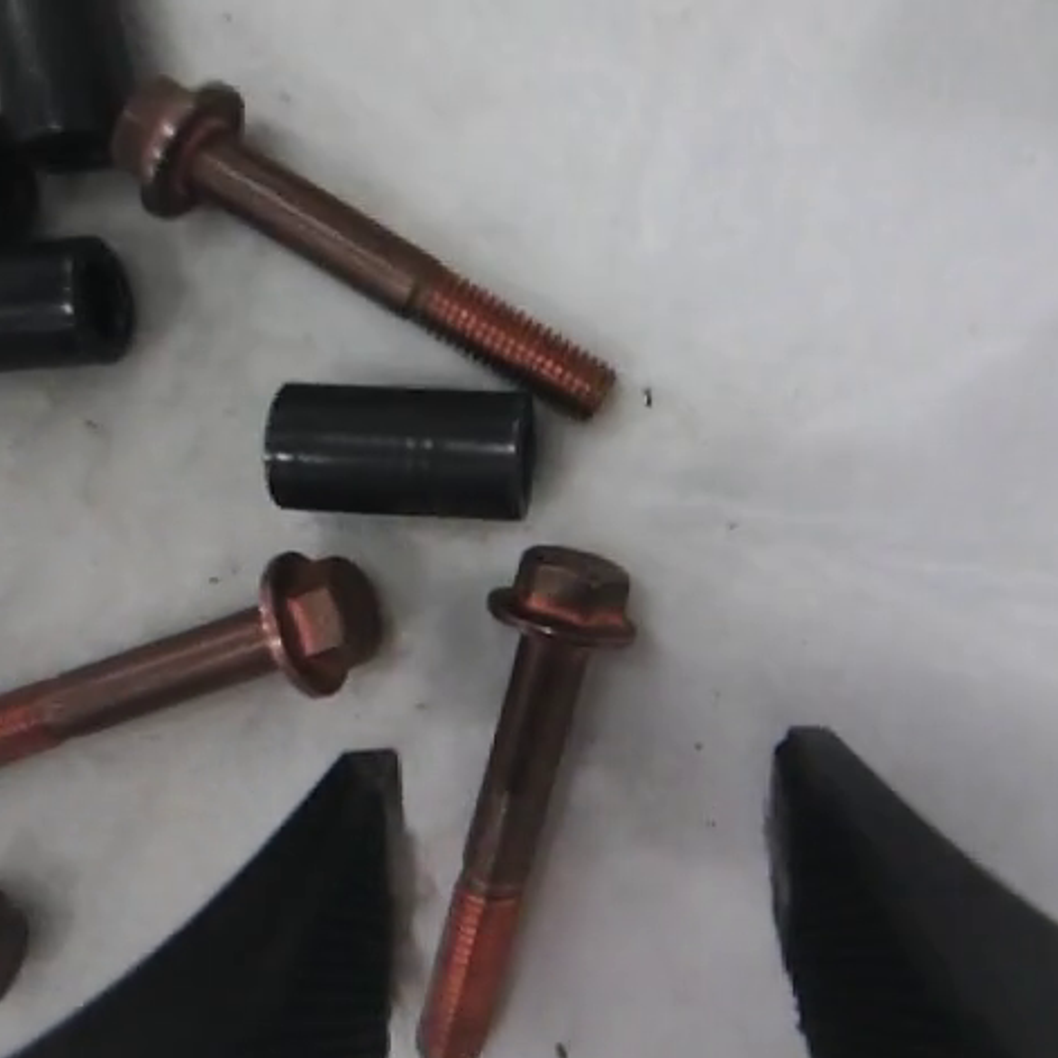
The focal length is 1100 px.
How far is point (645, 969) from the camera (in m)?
0.154
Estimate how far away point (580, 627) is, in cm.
14.0
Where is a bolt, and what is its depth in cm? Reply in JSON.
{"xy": [524, 789], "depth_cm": 14.7}
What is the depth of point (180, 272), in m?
0.155
